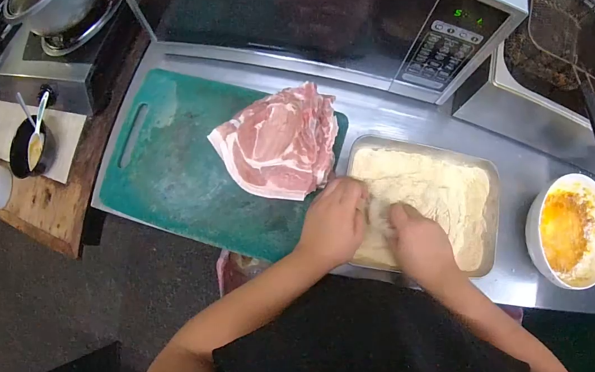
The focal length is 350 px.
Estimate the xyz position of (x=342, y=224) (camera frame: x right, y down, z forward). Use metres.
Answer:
(0.058, 0.050, 0.439)

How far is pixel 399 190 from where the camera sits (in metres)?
0.518

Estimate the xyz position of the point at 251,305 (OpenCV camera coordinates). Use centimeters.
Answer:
(-5.4, 12.8, 36.1)

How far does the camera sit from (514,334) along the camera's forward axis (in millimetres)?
322

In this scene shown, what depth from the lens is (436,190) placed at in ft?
1.691

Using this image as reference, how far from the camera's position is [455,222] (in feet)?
1.668

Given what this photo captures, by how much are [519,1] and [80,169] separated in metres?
0.820

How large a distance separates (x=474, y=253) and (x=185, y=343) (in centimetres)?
44.4

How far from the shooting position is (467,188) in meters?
0.516

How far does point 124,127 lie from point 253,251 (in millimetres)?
330

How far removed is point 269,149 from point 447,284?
0.954 feet

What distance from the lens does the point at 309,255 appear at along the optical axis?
42.8 cm

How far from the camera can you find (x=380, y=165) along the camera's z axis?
0.532 meters

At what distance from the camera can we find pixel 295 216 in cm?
53.1

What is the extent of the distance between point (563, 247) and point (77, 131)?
101.5cm

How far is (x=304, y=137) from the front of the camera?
444mm

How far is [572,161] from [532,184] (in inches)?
5.53

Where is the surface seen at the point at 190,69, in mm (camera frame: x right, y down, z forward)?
(-209, -214, 597)
